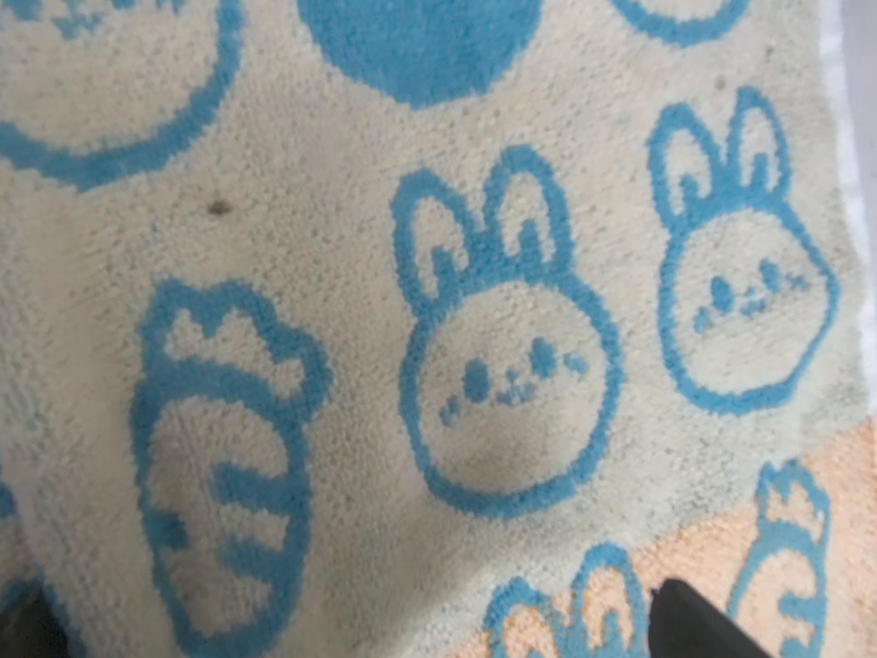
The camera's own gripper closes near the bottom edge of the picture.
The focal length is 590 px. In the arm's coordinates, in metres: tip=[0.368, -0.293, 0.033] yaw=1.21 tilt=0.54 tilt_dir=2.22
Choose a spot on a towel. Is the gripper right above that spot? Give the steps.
Towel: pixel (199, 190)
Spot straight below the gripper: (334, 583)
Error right in the picture ≈ -0.023 m
Error up in the picture ≈ 0.065 m
Picture right, in the arm's axes = (cos(yaw), sin(yaw)) = (cos(1.21), sin(1.21)) = (0.353, 0.936)
Picture up, in the arm's axes = (-sin(yaw), cos(yaw)) = (-0.936, 0.353)
Move = error right × picture right + error up × picture up = -0.023 × (0.353, 0.936) + 0.065 × (-0.936, 0.353) = (-0.069, 0.001) m
Target = tip + move = (0.368, -0.293) + (-0.069, 0.001) = (0.299, -0.292) m
Length of the move = √((-0.069)² + 0.001²) = 0.069 m
Lined up (within 0.02 m)? 0.069 ≥ 0.02, so no
